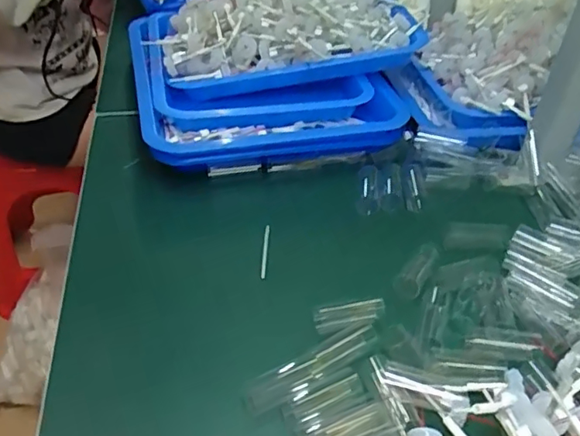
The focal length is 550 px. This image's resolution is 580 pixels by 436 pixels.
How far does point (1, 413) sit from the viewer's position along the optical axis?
3.687 feet

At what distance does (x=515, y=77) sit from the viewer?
598 mm

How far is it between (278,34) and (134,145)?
0.192m

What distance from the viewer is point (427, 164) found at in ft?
1.764

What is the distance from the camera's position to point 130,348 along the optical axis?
1.194 ft

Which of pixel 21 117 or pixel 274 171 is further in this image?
pixel 21 117

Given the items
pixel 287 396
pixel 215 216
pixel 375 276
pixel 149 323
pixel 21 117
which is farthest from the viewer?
pixel 21 117

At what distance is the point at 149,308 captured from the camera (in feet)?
1.261

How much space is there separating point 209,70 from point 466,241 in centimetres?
32.8

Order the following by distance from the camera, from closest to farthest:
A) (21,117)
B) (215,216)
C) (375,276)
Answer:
(375,276) → (215,216) → (21,117)

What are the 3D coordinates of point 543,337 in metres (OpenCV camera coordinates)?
(0.176, 0.083, 0.380)

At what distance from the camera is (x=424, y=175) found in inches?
21.01

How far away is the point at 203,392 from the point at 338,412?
8.6 centimetres

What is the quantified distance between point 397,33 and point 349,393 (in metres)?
0.420

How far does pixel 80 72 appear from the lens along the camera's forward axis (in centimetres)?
105.2

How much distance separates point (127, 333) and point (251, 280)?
0.325ft

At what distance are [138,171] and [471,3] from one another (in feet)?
1.569

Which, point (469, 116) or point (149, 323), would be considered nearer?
point (149, 323)

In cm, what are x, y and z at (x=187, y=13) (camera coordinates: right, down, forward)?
(-11.9, -23.5, 63.7)

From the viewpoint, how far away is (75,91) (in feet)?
3.401

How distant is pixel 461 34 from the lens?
658 millimetres

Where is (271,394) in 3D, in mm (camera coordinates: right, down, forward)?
(-12, 110, 343)

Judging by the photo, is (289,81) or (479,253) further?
(289,81)
